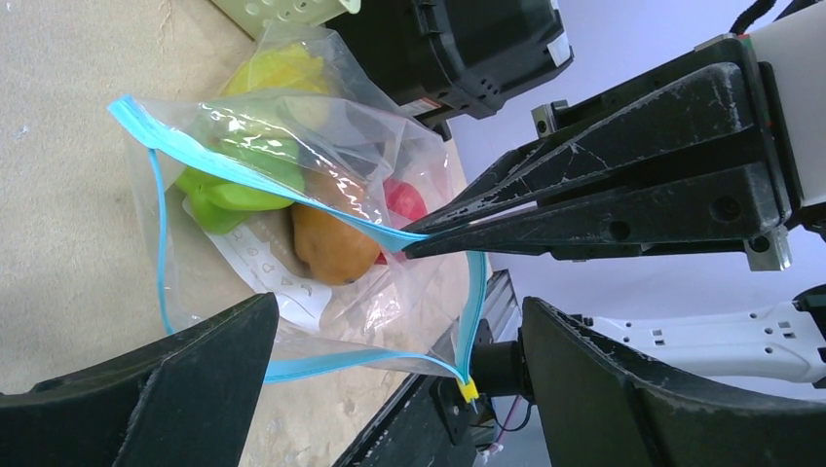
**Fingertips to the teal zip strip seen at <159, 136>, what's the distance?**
3.5 inches

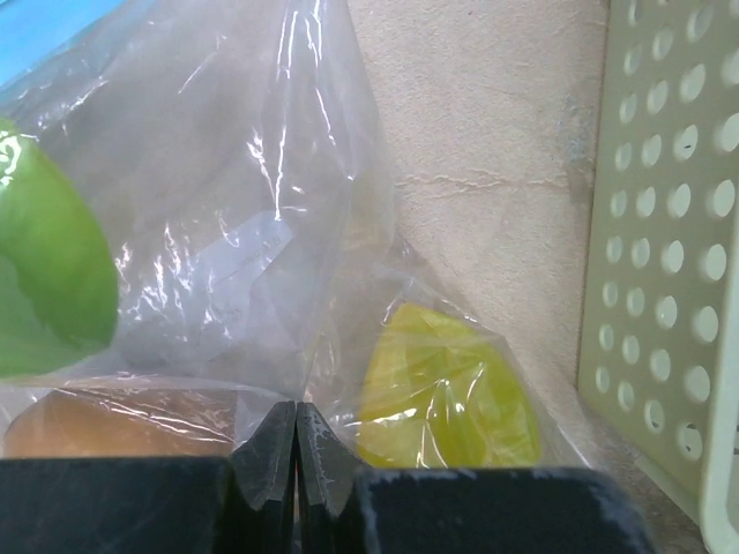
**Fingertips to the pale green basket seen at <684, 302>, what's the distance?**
4.2 inches

